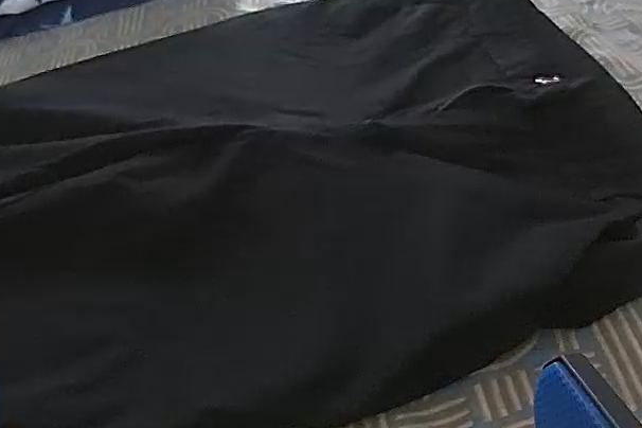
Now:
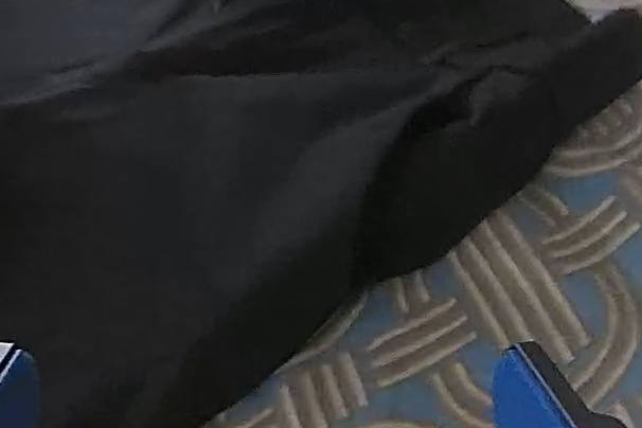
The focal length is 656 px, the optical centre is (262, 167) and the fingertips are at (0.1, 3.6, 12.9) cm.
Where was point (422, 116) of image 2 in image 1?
[607, 231]
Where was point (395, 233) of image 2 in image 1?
[569, 301]
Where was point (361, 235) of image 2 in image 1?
[551, 295]
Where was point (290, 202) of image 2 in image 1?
[503, 264]
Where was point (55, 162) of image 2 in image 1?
[289, 186]
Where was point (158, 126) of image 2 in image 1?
[392, 186]
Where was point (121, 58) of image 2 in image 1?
[352, 123]
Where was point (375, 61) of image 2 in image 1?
[553, 185]
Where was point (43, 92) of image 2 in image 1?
[277, 126]
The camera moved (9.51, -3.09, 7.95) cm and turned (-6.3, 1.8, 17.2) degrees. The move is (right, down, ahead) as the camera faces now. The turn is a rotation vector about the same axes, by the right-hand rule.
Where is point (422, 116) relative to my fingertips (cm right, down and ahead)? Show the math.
Same point in image 1: (607, 231)
Lens distortion: too large to triangulate
Depth ≈ 18.9 cm
Right of the camera = (x − centre x) × depth ÷ focal length = (422 − 262) × 18.9 ÷ 656 = 4.6 cm
Down from the camera = (y − centre y) × depth ÷ focal length = (116 − 167) × 18.9 ÷ 656 = -1.5 cm
From the fingertips = (right, down, depth) − fingertips = (4.6, -1.5, 18.9) − (0.1, 3.6, 12.9) = (4.5, -5.1, 6.0) cm
Between the fingers? no
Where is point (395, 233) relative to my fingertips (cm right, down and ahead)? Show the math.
Same point in image 1: (569, 301)
Lens distortion: too large to triangulate
Depth ≈ 19.0 cm
Right of the camera = (x − centre x) × depth ÷ focal length = (395 − 262) × 19.0 ÷ 656 = 3.9 cm
Down from the camera = (y − centre y) × depth ÷ focal length = (233 − 167) × 19.0 ÷ 656 = 1.9 cm
From the fingertips = (right, down, depth) − fingertips = (3.9, 1.9, 19.0) − (0.1, 3.6, 12.9) = (3.8, -1.7, 6.1) cm
Between the fingers? no
